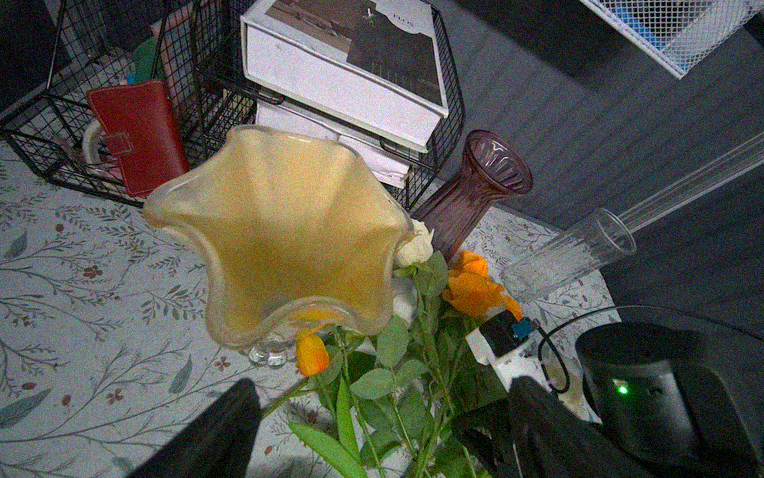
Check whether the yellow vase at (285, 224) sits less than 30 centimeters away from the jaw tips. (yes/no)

yes

